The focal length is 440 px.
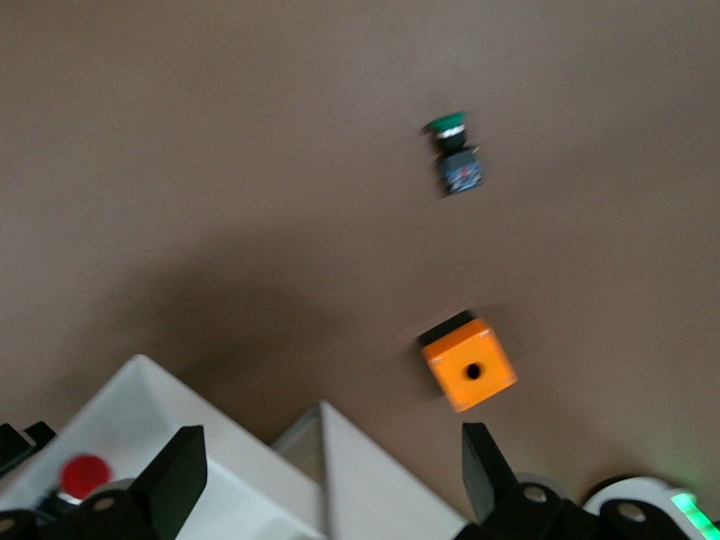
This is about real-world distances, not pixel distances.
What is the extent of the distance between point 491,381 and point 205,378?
0.332 meters

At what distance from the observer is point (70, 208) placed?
44.9 cm

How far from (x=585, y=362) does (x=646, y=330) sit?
8.9 cm

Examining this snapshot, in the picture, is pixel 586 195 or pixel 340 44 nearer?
pixel 340 44

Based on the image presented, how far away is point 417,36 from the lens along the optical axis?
1.446ft

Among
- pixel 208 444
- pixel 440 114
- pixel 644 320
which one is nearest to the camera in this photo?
pixel 208 444

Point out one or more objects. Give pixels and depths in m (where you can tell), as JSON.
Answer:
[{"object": "white drawer", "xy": [156, 417]}, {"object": "orange box", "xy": [469, 371], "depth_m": 0.492}, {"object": "red button", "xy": [84, 475], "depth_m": 0.346}, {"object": "green button", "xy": [452, 146], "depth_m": 0.456}]

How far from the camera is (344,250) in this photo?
491mm

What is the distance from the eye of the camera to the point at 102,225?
1.498 feet

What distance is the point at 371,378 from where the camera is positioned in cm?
53.7

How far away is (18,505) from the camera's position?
1.152ft

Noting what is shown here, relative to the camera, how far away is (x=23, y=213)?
1.458ft

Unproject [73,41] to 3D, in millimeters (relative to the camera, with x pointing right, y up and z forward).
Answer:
(-274, 219, 409)

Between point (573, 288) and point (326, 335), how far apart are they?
30.8 cm

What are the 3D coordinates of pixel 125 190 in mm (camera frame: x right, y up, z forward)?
(-247, 84, 450)

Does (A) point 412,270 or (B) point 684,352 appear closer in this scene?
(A) point 412,270

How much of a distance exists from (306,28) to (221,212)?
20.5 centimetres

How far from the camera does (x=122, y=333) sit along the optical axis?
1.606ft
